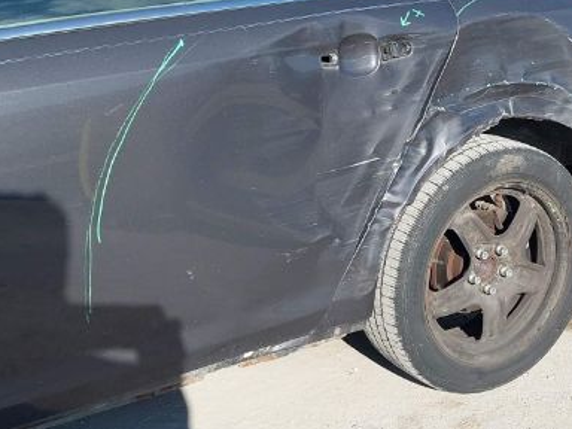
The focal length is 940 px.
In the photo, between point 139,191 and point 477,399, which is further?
point 477,399

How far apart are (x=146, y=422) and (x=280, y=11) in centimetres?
140

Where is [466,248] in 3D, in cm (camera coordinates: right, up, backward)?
(58, -11, -298)

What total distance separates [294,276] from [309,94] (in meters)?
0.51

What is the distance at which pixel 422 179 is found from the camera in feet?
9.11

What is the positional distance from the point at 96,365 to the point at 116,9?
88cm

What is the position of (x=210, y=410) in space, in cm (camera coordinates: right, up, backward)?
(-24, -63, -313)

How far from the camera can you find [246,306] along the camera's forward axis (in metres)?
2.56

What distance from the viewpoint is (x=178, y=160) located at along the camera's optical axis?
2.34 metres

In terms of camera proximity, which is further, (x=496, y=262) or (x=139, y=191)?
(x=496, y=262)

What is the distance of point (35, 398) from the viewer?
7.67ft

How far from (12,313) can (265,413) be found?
43.8 inches

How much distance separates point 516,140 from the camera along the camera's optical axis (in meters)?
3.11

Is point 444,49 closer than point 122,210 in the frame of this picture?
No

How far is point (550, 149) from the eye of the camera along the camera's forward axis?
10.8 feet

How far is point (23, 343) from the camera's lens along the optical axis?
2.26 m

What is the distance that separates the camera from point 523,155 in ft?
9.59

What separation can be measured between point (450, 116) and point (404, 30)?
302 millimetres

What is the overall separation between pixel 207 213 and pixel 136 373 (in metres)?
0.44

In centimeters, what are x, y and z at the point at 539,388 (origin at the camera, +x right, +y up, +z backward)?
(86, -59, -314)

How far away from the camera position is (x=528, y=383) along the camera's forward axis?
3174mm
